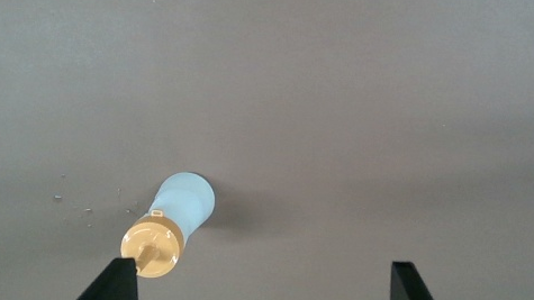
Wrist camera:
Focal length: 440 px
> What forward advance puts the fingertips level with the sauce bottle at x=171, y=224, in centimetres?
23.0 cm
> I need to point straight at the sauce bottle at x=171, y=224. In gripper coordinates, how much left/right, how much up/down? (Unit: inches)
4.0 in left, 2.7 in down
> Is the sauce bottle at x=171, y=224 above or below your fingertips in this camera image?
above
